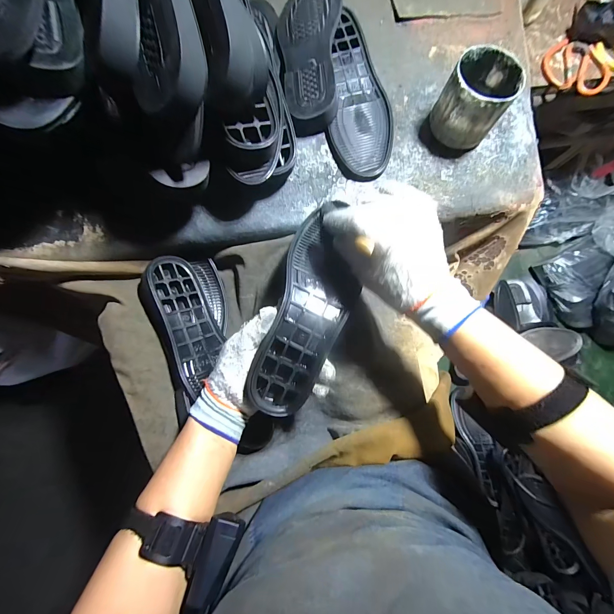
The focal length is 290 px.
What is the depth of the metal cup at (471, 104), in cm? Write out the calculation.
Edge pixels: (504, 48), (447, 148)
Real size: about 16.2 cm
Apparent size = sqrt((504 - 447)^2 + (148 - 48)^2) = 115 px
Depth = focal length * real size / apparent size = 290 * 16.2 / 115 = 40.9 cm
